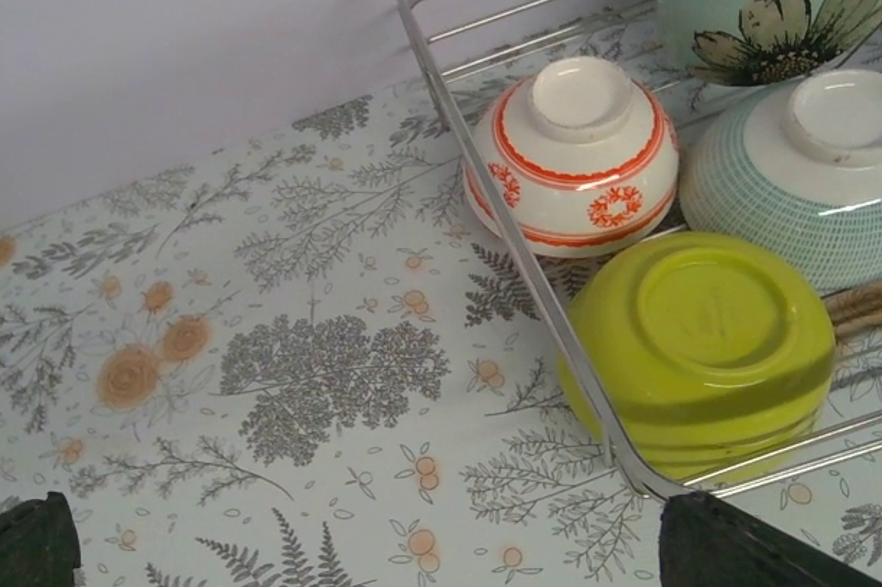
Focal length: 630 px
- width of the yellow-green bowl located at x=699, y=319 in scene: 9.0 centimeters
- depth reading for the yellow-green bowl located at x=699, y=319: 24.8 centimeters
